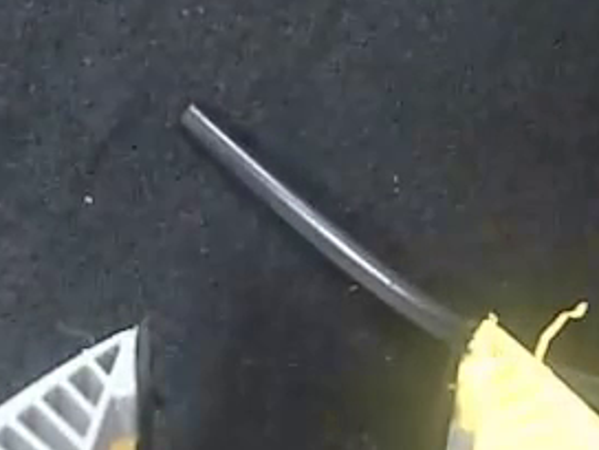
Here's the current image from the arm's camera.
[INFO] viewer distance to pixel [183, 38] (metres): 0.15
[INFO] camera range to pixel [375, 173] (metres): 0.15
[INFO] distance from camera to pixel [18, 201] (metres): 0.15
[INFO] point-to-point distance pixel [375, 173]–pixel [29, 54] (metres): 0.06
